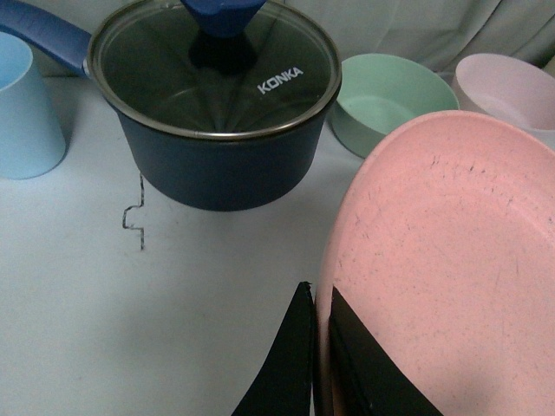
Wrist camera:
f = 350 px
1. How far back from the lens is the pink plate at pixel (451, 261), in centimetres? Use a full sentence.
The distance from the camera to the pink plate at pixel (451, 261) is 14.5cm.
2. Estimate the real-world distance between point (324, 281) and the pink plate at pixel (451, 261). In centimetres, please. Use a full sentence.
The distance from point (324, 281) to the pink plate at pixel (451, 261) is 8.3cm.
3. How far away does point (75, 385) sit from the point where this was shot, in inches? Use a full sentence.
The distance between the lens and point (75, 385) is 7.7in.
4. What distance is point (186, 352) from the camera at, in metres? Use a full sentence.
In camera coordinates, point (186, 352) has a depth of 0.212m.
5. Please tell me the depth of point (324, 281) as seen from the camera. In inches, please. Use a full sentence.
The camera sees point (324, 281) at a depth of 3.5in.
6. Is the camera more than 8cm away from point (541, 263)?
yes
